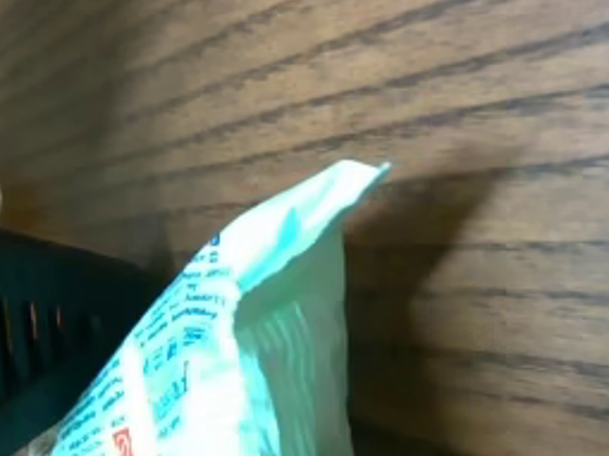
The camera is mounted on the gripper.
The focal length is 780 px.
What's the depth to pixel column 56, row 132, in cm?
=> 17.2
Let me check the distance from pixel column 409, row 239 to pixel column 75, row 376. (Unit: cm)
=> 6.4
Which of pixel column 598, row 65 and pixel column 82, row 46 is at the front, depth-wise?
=> pixel column 598, row 65
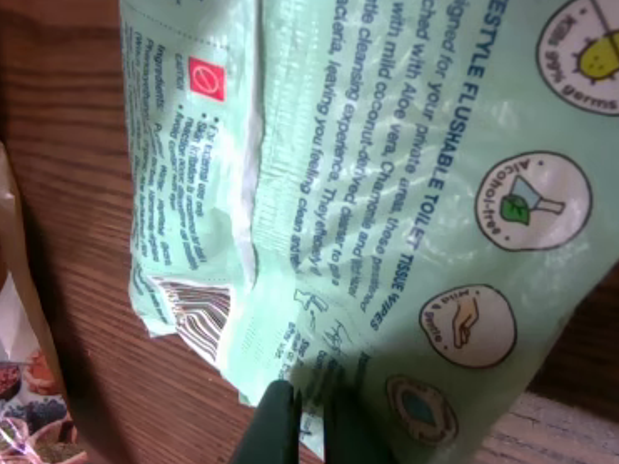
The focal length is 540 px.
What's the depth to pixel column 452, row 231, in cm?
=> 6.4
Let me check the distance from pixel column 312, row 346 to pixel column 75, row 52. (Unit: cm)
=> 10.0
Which of pixel column 518, row 441 and pixel column 274, row 45 is at the front, depth-wise?
=> pixel column 274, row 45
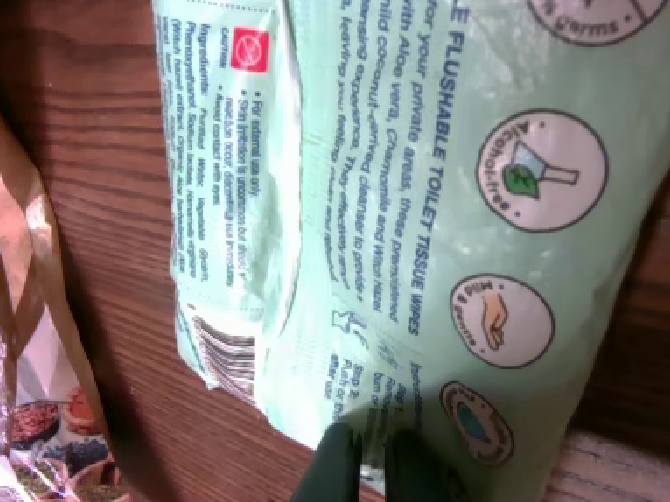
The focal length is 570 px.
What's the depth to pixel column 126, row 366, in cm?
=> 18.9
Let me check the distance from pixel column 126, row 366 to pixel column 63, row 345. (Unit: cm)
=> 2.0
Which of pixel column 42, row 399 and pixel column 586, row 455 is at the front, depth-wise?
=> pixel column 586, row 455
